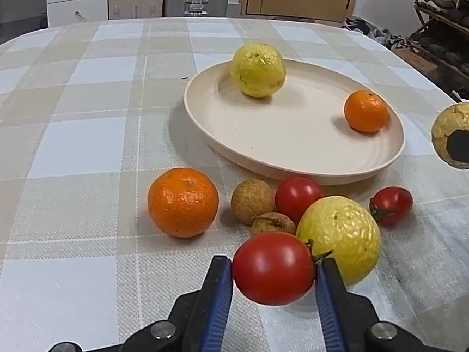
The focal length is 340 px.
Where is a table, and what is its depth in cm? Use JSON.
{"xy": [10, 176], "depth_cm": 22.9}
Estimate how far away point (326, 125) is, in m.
0.362
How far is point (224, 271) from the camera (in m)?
0.112
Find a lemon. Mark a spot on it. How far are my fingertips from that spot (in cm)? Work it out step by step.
Where the fingertips would meet: at (272, 268), depth: about 13.1 cm
Lemon: at (258, 70), depth: about 34.1 cm
Forward = object depth - fingertip depth = 34.1 - 13.1 = 21.0 cm
Right of the fingertips: about -1.6 cm
Down from the fingertips: about -15.2 cm
Total distance = sqrt(forward^2 + right^2 + down^2) = sqrt(21.0^2 + (-1.6)^2 + (-15.2)^2) = 26.0 cm
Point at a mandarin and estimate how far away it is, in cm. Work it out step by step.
Position in the image: (367, 111)
Edge pixels: (348, 95), (382, 128)
Apparent size = sqrt((382 - 348)^2 + (128 - 95)^2) = 47 px
Actual size: about 5.1 cm
Depth = focal length * actual size / apparent size = 340 * 5.1 / 47 = 36.9 cm
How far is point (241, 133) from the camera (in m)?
0.328
